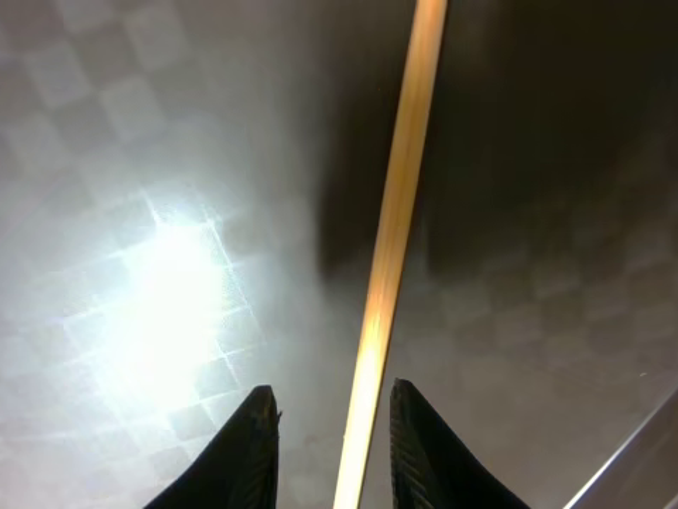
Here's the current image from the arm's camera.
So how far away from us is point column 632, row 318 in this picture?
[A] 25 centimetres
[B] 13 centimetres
B
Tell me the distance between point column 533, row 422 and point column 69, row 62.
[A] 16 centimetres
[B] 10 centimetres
A
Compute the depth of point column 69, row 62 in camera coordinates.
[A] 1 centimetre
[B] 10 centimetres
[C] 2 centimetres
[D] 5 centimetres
B
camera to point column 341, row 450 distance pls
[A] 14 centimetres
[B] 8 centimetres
A
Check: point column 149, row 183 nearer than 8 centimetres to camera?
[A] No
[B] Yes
A
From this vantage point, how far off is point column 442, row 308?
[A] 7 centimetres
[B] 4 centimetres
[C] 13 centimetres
C
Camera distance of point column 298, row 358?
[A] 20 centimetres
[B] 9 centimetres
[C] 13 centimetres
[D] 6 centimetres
C
